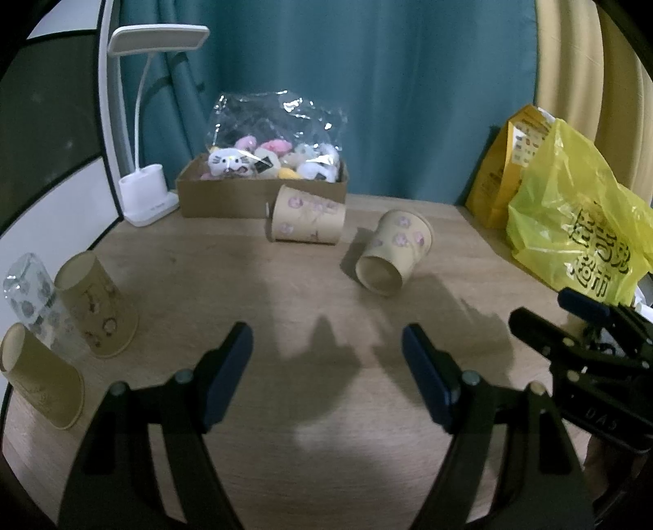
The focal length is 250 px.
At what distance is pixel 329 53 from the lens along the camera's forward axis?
29.6 cm

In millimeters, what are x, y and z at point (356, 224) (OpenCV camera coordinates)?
(46, -61, 371)

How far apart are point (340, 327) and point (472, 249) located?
26.2cm

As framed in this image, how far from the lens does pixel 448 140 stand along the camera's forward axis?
0.375 metres

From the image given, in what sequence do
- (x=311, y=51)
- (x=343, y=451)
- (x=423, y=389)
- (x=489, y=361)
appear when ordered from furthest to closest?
(x=311, y=51), (x=489, y=361), (x=343, y=451), (x=423, y=389)

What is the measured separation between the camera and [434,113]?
347 millimetres

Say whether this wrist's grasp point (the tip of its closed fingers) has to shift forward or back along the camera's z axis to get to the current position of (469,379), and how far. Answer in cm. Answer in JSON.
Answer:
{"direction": "back", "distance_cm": 6.2}

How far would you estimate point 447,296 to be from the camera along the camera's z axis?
263 mm

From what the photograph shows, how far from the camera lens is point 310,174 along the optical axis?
349mm

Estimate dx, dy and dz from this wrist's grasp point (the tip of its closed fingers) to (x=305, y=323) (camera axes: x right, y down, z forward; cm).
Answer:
(-1.8, 1.9, 9.4)

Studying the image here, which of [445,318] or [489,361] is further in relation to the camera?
[445,318]

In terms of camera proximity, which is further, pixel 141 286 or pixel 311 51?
pixel 311 51

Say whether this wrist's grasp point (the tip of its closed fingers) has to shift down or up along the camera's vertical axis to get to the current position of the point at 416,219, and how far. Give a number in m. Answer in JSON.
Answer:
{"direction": "up", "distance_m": 0.086}

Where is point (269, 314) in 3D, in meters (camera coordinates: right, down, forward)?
(-0.052, 0.047, 0.230)

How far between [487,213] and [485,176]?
0.241 feet

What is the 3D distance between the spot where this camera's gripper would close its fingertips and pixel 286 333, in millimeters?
95

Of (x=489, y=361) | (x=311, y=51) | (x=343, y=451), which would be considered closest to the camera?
(x=343, y=451)

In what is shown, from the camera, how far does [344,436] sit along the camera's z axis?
0.483 ft

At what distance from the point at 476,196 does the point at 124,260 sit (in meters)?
0.616

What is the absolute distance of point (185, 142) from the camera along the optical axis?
35.7cm

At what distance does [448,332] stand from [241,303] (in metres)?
0.209

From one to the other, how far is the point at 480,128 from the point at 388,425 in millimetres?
471

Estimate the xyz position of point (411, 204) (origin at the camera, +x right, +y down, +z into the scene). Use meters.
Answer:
(0.165, -0.116, 0.450)

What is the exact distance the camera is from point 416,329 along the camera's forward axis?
10.3 cm

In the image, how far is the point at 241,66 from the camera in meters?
0.294

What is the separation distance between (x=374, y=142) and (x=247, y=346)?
1.384 ft

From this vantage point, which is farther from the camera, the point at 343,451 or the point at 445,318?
the point at 445,318
